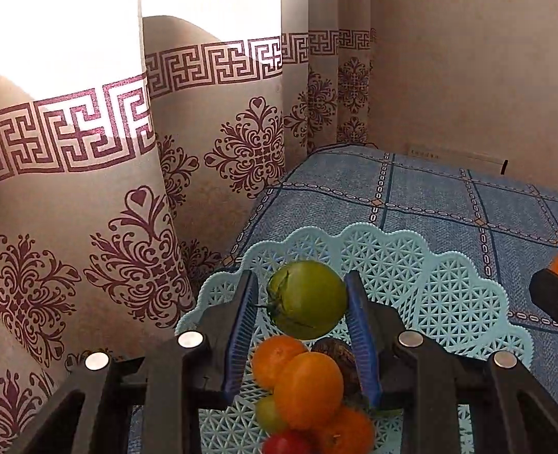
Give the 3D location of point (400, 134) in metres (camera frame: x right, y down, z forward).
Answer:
(0.468, -0.351, 1.125)

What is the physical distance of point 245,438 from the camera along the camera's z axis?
152 millimetres

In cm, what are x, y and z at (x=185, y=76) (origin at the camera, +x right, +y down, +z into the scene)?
(-10.9, -16.8, 32.0)

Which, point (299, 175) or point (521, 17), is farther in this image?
point (521, 17)

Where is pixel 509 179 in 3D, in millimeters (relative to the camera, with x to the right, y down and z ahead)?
(374, -71, 412)

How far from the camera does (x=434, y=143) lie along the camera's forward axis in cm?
108.7

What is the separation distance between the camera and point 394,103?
106.1cm

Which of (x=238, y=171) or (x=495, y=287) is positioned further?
(x=238, y=171)

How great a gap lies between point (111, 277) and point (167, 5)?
269 mm

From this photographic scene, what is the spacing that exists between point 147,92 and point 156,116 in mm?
158

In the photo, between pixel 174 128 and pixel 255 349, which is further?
pixel 174 128

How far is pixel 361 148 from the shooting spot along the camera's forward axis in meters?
0.486

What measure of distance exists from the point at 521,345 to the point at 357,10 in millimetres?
746

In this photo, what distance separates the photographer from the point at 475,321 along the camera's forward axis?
18.6 cm

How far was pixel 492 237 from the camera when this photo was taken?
293mm

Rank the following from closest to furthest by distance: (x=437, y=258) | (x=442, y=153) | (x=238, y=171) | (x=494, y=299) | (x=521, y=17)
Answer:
(x=494, y=299) → (x=437, y=258) → (x=238, y=171) → (x=521, y=17) → (x=442, y=153)

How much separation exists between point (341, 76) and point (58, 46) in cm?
71.5

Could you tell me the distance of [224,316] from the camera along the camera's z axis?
9.4cm

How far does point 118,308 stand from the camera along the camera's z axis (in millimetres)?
245

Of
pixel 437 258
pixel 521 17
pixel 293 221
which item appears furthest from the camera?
pixel 521 17

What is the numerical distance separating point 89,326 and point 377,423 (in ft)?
0.877

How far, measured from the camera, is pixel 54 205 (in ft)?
0.595

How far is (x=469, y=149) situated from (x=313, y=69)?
828 millimetres
